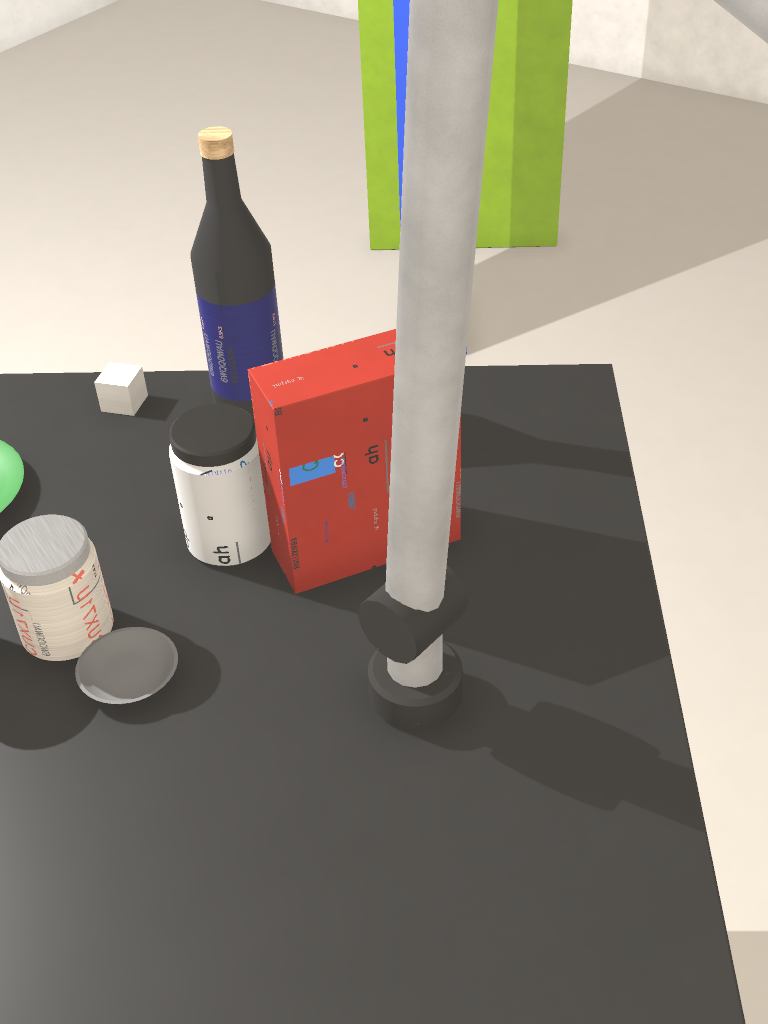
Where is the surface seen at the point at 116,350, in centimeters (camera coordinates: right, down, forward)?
(-64.9, -39.2, 294.5)

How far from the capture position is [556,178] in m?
3.111

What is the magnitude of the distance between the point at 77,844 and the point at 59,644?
0.179 metres

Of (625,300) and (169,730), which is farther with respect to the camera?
(625,300)

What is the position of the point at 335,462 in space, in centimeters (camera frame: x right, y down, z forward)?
(-3.9, -4.0, 98.3)

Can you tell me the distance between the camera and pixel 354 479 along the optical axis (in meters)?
1.003

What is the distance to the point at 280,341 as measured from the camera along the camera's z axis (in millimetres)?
1199

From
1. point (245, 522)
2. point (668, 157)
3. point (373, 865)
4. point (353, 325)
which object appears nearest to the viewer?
point (373, 865)

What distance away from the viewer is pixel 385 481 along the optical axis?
101.8 centimetres

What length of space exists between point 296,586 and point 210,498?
0.107 metres

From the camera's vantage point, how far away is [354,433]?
38.28 inches

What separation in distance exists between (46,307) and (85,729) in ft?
7.707

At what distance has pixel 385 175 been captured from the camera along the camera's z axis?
3118mm

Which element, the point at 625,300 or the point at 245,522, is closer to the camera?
the point at 245,522

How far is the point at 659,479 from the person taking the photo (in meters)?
2.506

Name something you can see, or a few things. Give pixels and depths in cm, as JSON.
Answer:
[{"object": "bottle", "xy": [232, 278], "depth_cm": 111.5}, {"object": "cube", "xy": [121, 388], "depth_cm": 124.2}]

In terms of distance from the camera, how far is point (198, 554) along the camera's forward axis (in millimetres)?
1081

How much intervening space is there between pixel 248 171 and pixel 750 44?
162.2cm
